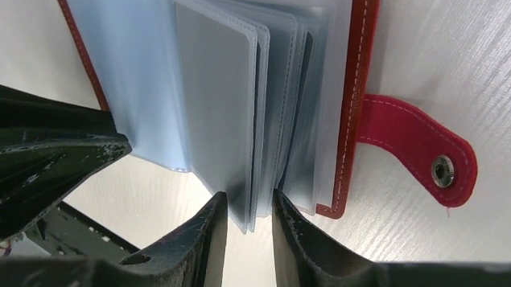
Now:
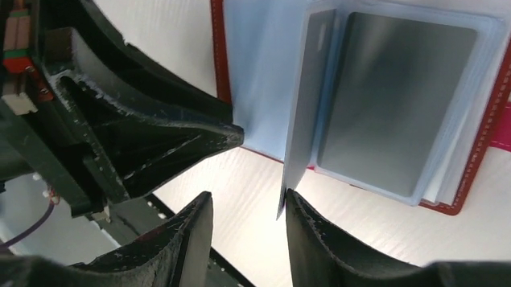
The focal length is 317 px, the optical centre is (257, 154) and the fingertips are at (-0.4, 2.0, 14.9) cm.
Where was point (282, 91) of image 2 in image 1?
[147, 90]
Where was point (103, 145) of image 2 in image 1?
out of view
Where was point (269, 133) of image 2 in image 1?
[151, 138]
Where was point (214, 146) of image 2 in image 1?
[95, 161]
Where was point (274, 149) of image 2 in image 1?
[157, 156]
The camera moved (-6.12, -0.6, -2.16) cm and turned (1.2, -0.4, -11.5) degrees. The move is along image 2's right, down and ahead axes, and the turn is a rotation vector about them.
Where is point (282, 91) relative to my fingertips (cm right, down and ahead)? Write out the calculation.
Same point in image 1: (147, 90)
Lens distortion: small
Corrected for the turn = (147, 90) rotated by (-1.2, 0.4, 11.5) degrees = (164, 77)
Disparity in x = 164 − 282 = -118 px
Pixels from centre = 164 − 257 = -93 px
Depth = (focal length × move right − pixels from centre × move ahead) ÷ disparity = (317 × (-6.12) − (-93) × (-2.16)) ÷ (-118) = (-1940.04 − 200.88) ÷ (-118) = -2140.92 ÷ (-118) = 18.1 cm
Right of the camera = (x − centre x) × depth ÷ focal length = (282 − 257) × 18.1 ÷ 317 = 1.4 cm
Down from the camera = (y − centre y) × depth ÷ focal length = (91 − 154) × 18.1 ÷ 317 = -3.6 cm
From the fingertips = (right, down, depth) − fingertips = (1.4, -3.6, 18.1) − (-0.4, 2.0, 14.9) = (1.8, -5.6, 3.2) cm
Between the fingers? no
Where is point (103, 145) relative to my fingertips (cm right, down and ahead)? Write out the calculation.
Same point in image 1: out of view, so can't triangulate
Estimated depth ≈ 14.4 cm
Right of the camera = (x − centre x) × depth ÷ focal length = (103 − 257) × 14.4 ÷ 317 = -7.0 cm
Down from the camera = (y − centre y) × depth ÷ focal length = (145 − 154) × 14.4 ÷ 317 = -0.4 cm
From the fingertips = (right, down, depth) − fingertips = (-7.0, -0.4, 14.4) − (-0.4, 2.0, 14.9) = (-6.6, -2.4, -0.5) cm
Between the fingers? no
